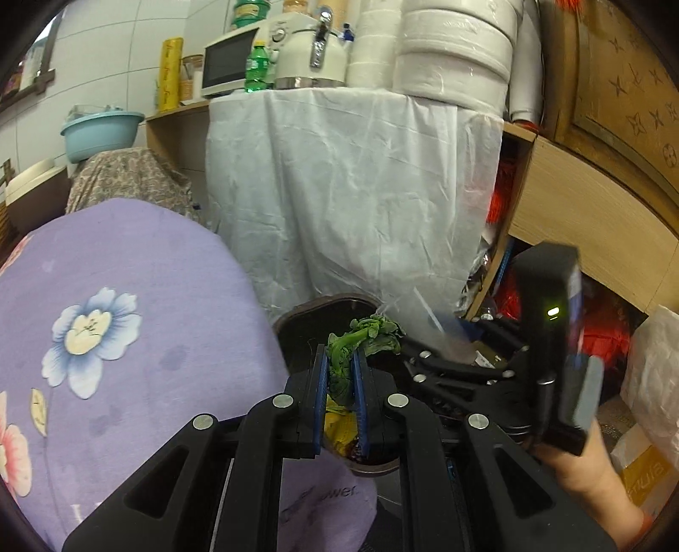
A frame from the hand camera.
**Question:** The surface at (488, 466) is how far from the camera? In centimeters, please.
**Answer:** 4.4

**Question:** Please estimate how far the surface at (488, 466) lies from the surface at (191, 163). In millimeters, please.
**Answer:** 1384

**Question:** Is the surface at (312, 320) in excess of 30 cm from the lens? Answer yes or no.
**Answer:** yes

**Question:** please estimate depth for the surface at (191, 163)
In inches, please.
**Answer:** 39.9

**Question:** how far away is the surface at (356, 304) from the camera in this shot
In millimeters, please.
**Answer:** 482

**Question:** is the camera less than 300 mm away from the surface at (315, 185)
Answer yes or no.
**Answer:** no

